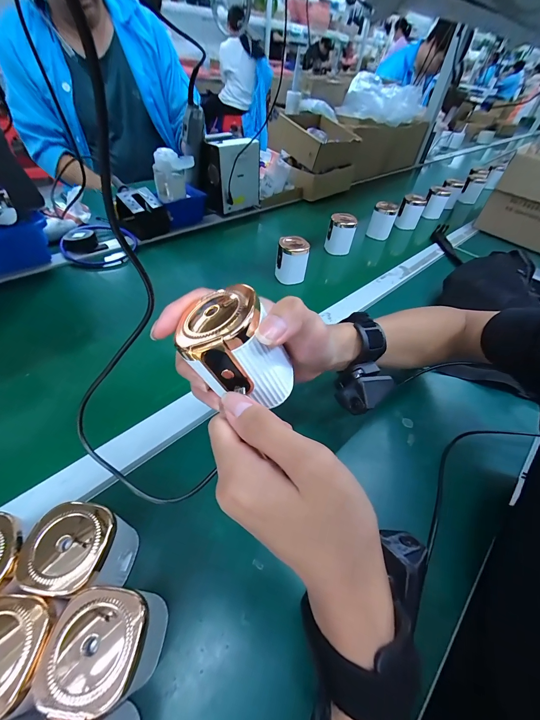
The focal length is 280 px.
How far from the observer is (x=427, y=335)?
308 millimetres

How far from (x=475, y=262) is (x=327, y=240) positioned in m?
0.297

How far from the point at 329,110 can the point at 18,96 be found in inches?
36.61

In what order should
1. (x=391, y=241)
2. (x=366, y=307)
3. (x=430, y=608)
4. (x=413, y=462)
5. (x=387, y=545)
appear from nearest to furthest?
(x=387, y=545) → (x=430, y=608) → (x=413, y=462) → (x=366, y=307) → (x=391, y=241)

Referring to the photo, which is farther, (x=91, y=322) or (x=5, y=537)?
(x=91, y=322)

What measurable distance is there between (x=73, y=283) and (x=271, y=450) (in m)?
0.610

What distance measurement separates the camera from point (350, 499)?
0.440 ft

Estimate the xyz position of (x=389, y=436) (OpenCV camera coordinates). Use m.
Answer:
(0.148, 0.096, 0.349)

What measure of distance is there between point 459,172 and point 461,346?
6.275 ft

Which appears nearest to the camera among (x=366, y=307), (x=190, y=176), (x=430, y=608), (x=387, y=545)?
(x=387, y=545)

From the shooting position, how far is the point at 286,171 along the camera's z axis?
76.6 centimetres

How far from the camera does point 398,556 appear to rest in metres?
0.169

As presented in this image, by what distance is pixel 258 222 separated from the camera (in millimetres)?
803

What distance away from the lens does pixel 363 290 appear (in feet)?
1.828

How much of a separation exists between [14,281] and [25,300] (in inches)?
1.41

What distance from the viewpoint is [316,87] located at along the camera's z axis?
1006mm

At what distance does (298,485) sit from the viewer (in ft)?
0.432

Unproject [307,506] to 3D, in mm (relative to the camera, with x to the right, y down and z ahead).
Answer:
(17, 67, 128)

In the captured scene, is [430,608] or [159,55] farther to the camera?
[159,55]

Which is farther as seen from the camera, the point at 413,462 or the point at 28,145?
the point at 28,145

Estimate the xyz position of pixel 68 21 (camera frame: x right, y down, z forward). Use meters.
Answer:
(-0.554, -0.931, 0.771)

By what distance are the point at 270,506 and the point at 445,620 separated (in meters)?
0.246

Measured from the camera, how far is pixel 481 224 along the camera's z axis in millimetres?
786
